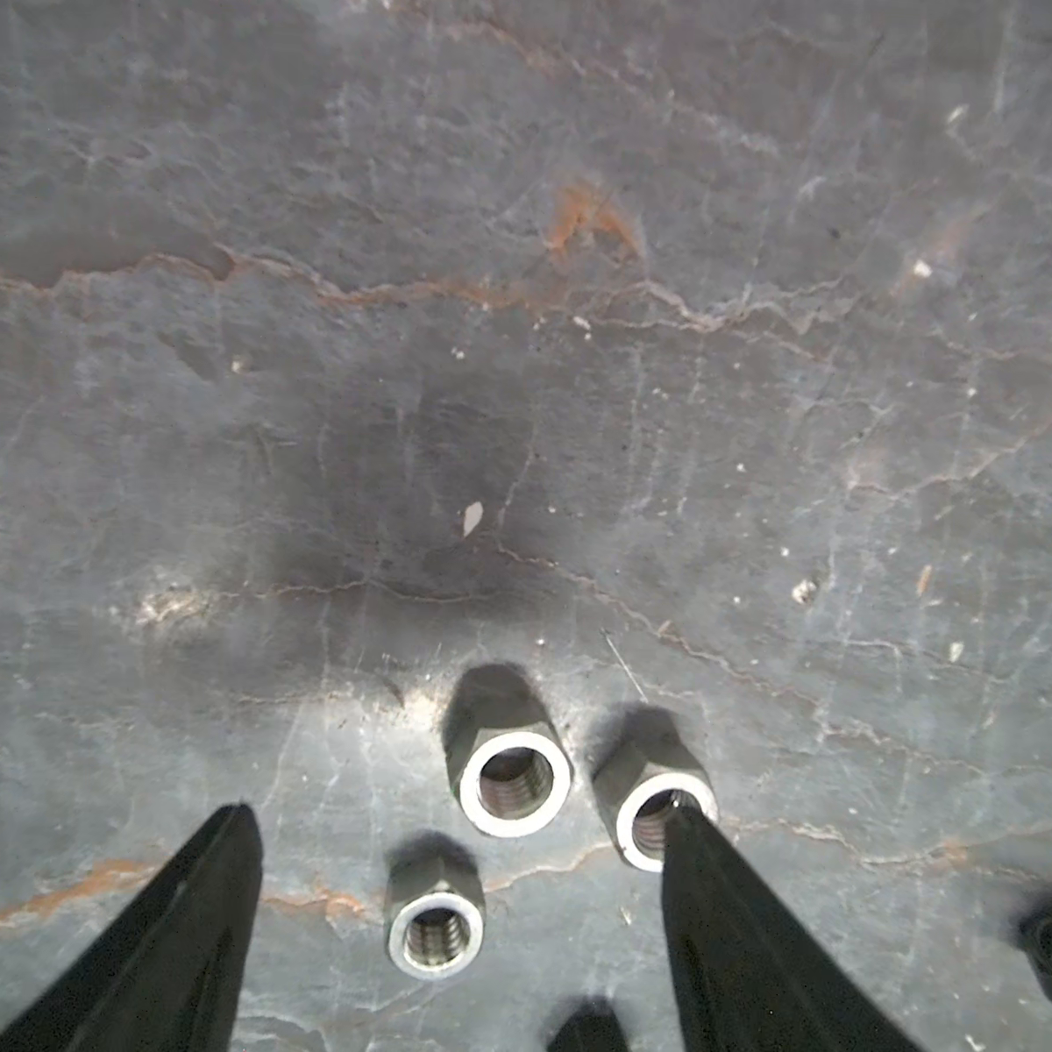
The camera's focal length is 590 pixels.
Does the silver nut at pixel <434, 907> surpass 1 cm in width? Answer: Yes.
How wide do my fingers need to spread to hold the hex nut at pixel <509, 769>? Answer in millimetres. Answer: About 24 mm.
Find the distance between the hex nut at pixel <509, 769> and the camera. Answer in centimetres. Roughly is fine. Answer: About 13 cm.
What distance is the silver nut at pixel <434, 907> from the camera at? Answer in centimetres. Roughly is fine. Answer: About 13 cm.
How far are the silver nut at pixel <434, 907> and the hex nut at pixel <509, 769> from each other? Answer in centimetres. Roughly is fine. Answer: About 3 cm.
